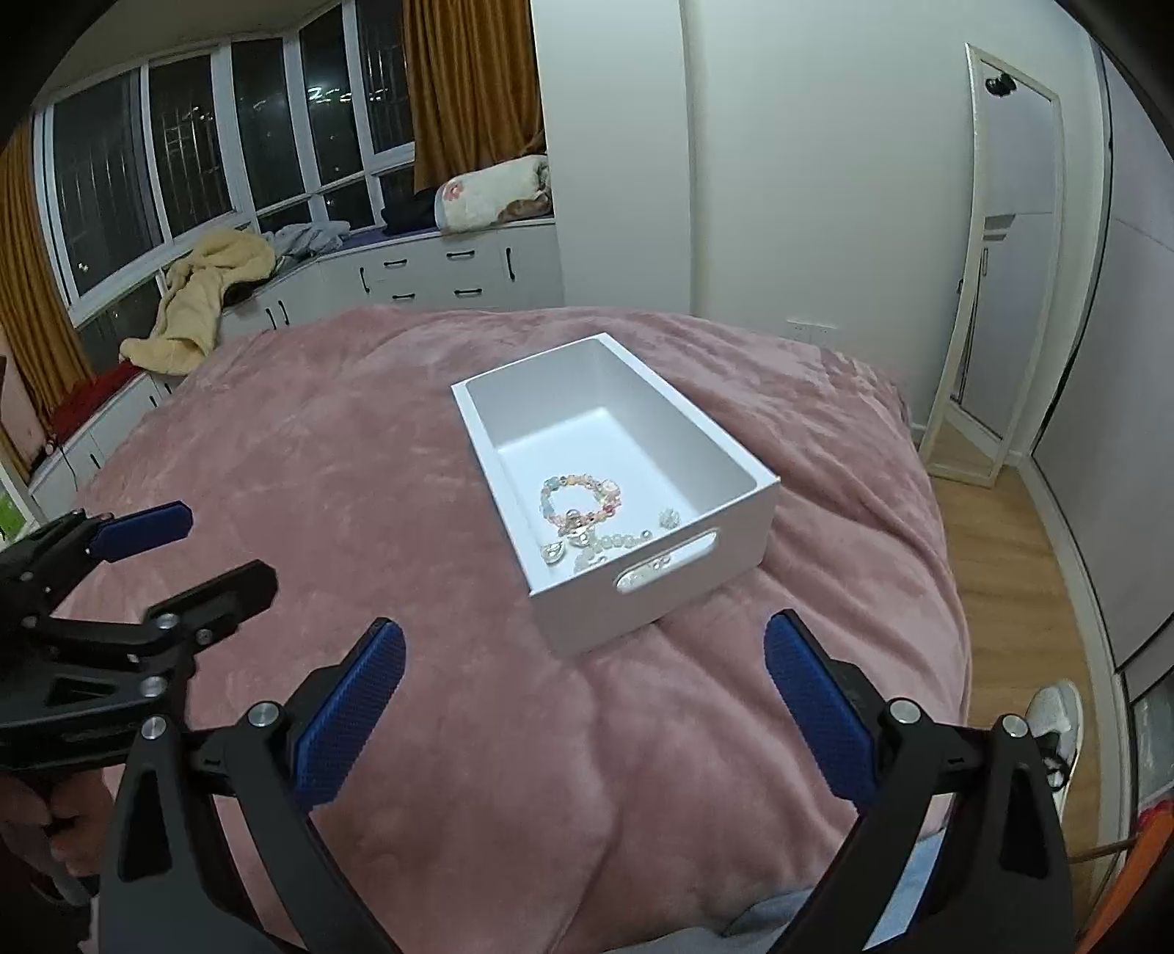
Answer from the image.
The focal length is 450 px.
Operator: How much is the width of the white box in cm? Roughly is fine. Return JSON.
Robot: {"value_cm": 18}
Operator: Of the white box and the pink plush bedspread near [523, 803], which sits deeper in the scene? Return JSON.
Robot: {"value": "white box"}
